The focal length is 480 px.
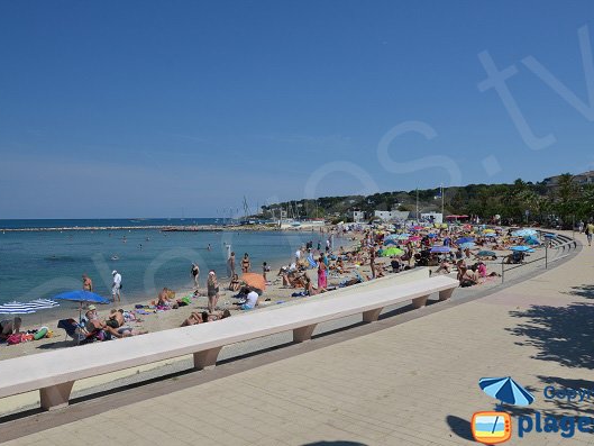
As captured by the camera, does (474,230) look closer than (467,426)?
No

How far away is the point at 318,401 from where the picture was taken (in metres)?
4.82

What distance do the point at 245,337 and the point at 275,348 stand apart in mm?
1069

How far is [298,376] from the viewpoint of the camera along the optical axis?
5.59 metres

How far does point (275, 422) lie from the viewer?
4310 mm

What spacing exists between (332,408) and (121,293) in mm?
19775

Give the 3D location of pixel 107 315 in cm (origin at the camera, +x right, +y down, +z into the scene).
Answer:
(-643, 313, 1629)

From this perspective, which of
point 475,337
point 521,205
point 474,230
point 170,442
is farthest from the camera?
point 521,205

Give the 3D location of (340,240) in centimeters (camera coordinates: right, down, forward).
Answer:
(634, 261, 6900)

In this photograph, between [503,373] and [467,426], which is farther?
[503,373]

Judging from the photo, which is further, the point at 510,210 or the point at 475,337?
the point at 510,210

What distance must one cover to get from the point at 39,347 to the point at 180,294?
890 cm

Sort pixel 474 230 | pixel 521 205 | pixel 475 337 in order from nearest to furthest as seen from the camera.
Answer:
pixel 475 337 → pixel 474 230 → pixel 521 205

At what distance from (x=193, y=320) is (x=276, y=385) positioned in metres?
5.69

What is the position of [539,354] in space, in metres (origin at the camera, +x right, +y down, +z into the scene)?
(3.28, 1.78, 6.44)

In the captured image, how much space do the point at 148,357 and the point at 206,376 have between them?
0.81 meters

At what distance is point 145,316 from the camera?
586 inches

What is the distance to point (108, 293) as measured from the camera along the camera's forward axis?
22816 mm

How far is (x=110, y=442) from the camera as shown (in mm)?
3950

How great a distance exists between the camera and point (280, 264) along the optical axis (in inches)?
1406

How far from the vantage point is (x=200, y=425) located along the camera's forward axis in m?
4.26

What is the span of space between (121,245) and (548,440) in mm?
69428

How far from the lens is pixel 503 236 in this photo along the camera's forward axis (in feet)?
144
